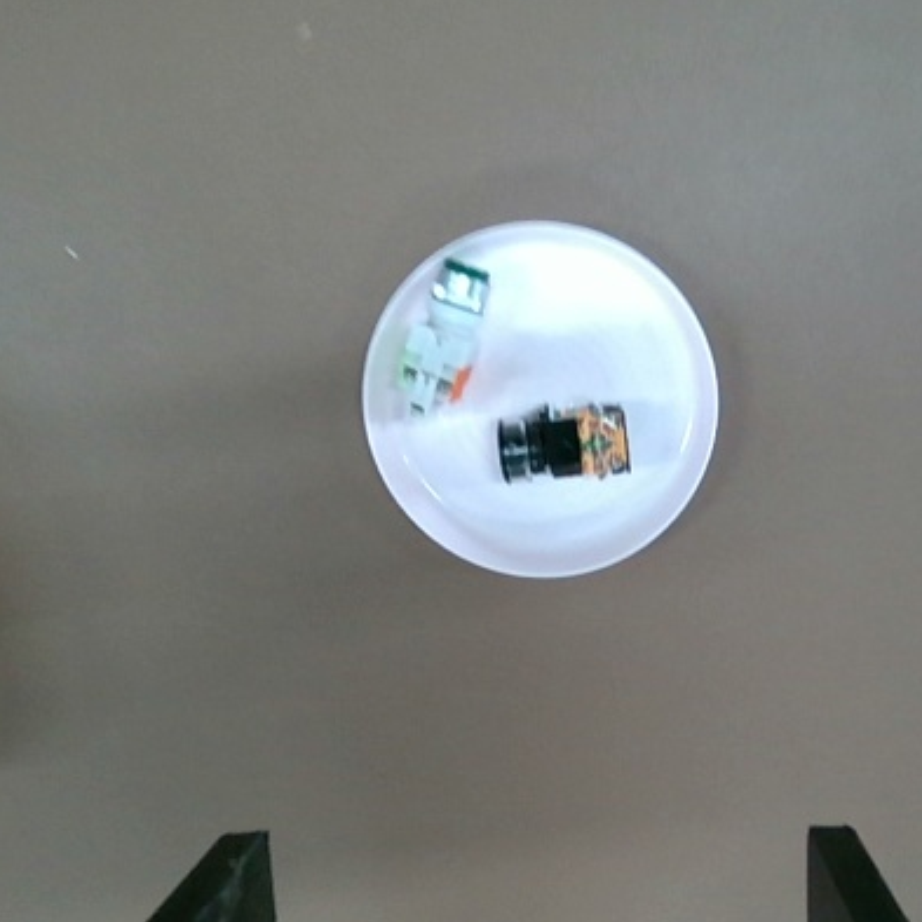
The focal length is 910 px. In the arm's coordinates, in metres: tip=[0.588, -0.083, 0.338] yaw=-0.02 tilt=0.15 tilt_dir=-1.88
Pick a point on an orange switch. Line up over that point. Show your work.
Orange switch: pixel (566, 446)
Spot straight below the gripper: (597, 471)
Gap right in the picture ≈ -0.015 m
Gap up in the picture ≈ 0.014 m
Picture right, in the arm's axes = (cos(yaw), sin(yaw)) = (cos(-0.02), sin(-0.02)) = (1.000, -0.020)
Picture up, in the arm's axes = (-sin(yaw), cos(yaw)) = (0.020, 1.000)
Move = gap right × picture right + gap up × picture up = -0.015 × (1.000, -0.020) + 0.014 × (0.020, 1.000) = (-0.015, 0.014) m
Target = tip + move = (0.588, -0.083) + (-0.015, 0.014) = (0.573, -0.069) m
Distance to move = √((-0.015)² + 0.014²) = 0.021 m
Already lined up (within 0.02 m)? 0.021 ≥ 0.02, so no
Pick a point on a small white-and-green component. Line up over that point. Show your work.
Small white-and-green component: pixel (442, 355)
Spot straight below the gripper: (597, 471)
Gap right in the picture ≈ -0.075 m
Gap up in the picture ≈ 0.062 m
Picture right, in the arm's axes = (cos(yaw), sin(yaw)) = (cos(-0.02), sin(-0.02)) = (1.000, -0.020)
Picture up, in the arm's axes = (-sin(yaw), cos(yaw)) = (0.020, 1.000)
Move = gap right × picture right + gap up × picture up = -0.075 × (1.000, -0.020) + 0.062 × (0.020, 1.000) = (-0.074, 0.064) m
Target = tip + move = (0.588, -0.083) + (-0.074, 0.064) = (0.514, -0.019) m
Distance to move = √((-0.074)² + 0.064²) = 0.098 m
Already lined up (within 0.02 m)? 0.098 ≥ 0.02, so no
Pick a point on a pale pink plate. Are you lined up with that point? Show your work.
Pale pink plate: pixel (547, 554)
Spot straight below the gripper: (597, 471)
Gap right in the picture ≈ -0.029 m
Gap up in the picture ≈ -0.050 m
Picture right, in the arm's axes = (cos(yaw), sin(yaw)) = (cos(-0.02), sin(-0.02)) = (1.000, -0.020)
Picture up, in the arm's axes = (-sin(yaw), cos(yaw)) = (0.020, 1.000)
Move = gap right × picture right + gap up × picture up = -0.029 × (1.000, -0.020) + (-0.050) × (0.020, 1.000) = (-0.030, -0.049) m
Target = tip + move = (0.588, -0.083) + (-0.030, -0.049) = (0.558, -0.132) m
Distance to move = √((-0.030)² + (-0.049)²) = 0.057 m
Lined up (within 0.02 m)? 0.057 ≥ 0.02, so no
